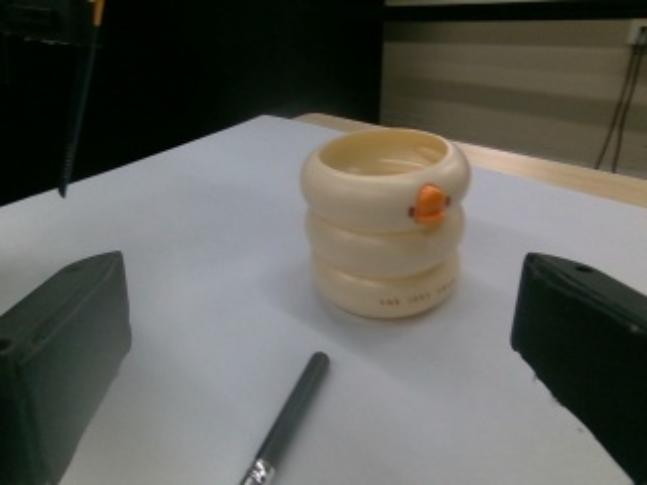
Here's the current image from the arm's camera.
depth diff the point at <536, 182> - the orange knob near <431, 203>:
0.198 m
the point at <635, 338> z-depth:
0.070 m
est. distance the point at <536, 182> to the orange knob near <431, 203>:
0.248 m
